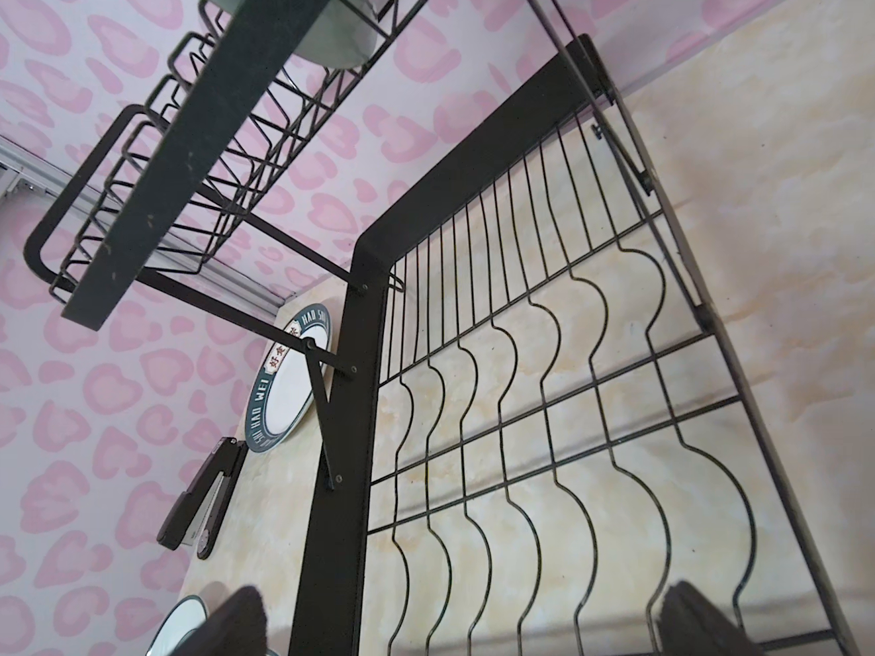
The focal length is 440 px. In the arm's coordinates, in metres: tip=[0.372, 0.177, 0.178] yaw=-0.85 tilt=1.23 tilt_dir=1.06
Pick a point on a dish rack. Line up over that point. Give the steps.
Dish rack: at (548, 467)
Going straight down, the gripper lands at: (714, 653)
Error right in the picture ≈ -0.064 m
Error up in the picture ≈ 0.096 m
Picture right, in the arm's axes = (cos(yaw), sin(yaw)) = (cos(-0.85), sin(-0.85)) = (0.660, -0.751)
Picture up, in the arm's axes = (-sin(yaw), cos(yaw)) = (0.751, 0.660)
Move = error right × picture right + error up × picture up = -0.064 × (0.660, -0.751) + 0.096 × (0.751, 0.660) = (0.030, 0.111) m
Target = tip + move = (0.372, 0.177) + (0.030, 0.111) = (0.402, 0.288) m
Length of the move = √(0.030² + 0.111²) = 0.115 m
Already lined up (within 0.02 m)? 0.115 ≥ 0.02, so no
